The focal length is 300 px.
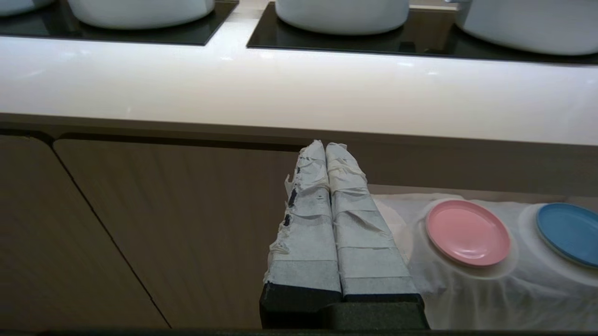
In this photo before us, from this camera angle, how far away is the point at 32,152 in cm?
46.7

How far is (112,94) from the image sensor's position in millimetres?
470

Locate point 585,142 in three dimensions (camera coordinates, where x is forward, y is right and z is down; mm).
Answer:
(410, 385, -41)

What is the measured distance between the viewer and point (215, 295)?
0.76 meters

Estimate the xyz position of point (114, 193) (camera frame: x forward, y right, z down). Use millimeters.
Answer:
(520, -311, 36)

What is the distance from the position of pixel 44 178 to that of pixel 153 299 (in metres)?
0.43

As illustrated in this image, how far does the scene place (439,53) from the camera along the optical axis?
0.63 metres

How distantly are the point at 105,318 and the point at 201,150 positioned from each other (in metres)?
0.77

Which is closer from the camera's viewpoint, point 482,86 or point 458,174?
point 458,174

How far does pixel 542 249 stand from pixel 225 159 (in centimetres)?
83.2

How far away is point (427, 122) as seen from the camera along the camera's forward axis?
436 mm

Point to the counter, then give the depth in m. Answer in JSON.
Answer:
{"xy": [280, 88], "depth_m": 0.497}

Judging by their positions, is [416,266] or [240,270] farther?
[416,266]

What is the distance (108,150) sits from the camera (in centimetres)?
45.6

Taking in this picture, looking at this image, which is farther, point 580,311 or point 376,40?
point 580,311

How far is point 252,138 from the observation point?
44.0 centimetres

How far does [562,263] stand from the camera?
0.76 metres

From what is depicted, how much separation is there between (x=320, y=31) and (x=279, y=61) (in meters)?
0.17
